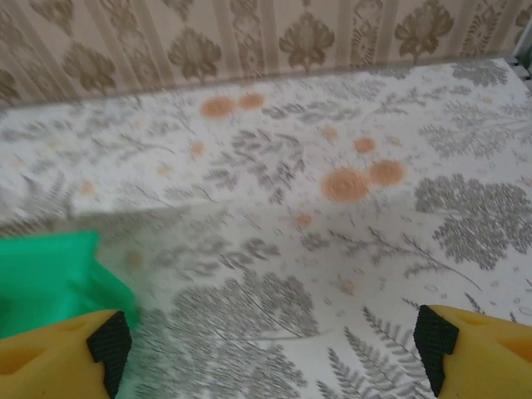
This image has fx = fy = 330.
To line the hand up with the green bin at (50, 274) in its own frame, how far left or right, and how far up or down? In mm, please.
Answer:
left by 152mm; down by 70mm
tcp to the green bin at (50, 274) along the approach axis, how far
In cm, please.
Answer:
~11.2cm
